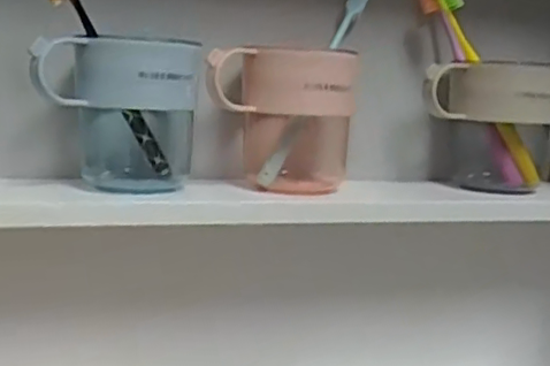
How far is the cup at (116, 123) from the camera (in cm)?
48.4
